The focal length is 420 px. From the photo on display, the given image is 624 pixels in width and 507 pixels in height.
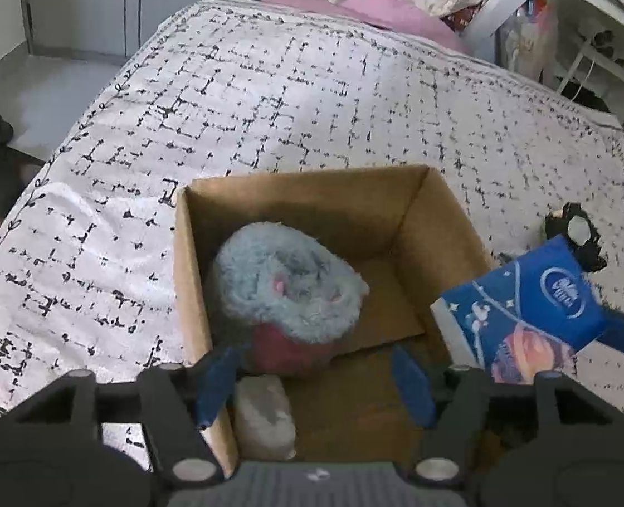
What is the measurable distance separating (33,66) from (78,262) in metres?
1.380

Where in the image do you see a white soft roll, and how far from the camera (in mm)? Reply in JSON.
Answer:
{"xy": [263, 415], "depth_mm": 196}

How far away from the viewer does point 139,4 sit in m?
1.051

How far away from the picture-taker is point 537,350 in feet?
0.484

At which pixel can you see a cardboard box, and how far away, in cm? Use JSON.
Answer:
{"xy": [196, 279], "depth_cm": 17.9}

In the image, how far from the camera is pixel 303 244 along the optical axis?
0.749ft

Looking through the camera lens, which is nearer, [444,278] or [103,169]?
[444,278]

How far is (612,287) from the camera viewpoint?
0.350 meters

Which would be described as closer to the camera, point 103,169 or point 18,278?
point 18,278

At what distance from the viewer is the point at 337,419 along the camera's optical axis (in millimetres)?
239

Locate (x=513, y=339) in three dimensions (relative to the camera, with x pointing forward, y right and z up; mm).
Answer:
(149, 80, -35)

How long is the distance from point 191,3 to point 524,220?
3.750ft

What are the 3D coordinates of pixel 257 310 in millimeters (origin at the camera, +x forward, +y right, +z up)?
(188, -25, -26)

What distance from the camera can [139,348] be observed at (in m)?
0.245

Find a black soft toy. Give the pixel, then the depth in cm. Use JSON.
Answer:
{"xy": [575, 237], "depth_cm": 31.8}

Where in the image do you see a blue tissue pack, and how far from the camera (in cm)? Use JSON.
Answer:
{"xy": [522, 312], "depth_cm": 15.3}

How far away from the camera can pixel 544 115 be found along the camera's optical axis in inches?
21.21

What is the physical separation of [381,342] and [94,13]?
4.596 feet

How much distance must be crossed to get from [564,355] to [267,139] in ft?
1.049

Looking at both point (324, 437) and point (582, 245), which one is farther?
point (582, 245)

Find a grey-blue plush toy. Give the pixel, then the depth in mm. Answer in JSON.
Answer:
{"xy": [288, 290], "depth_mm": 201}

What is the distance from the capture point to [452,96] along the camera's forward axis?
51.1 cm
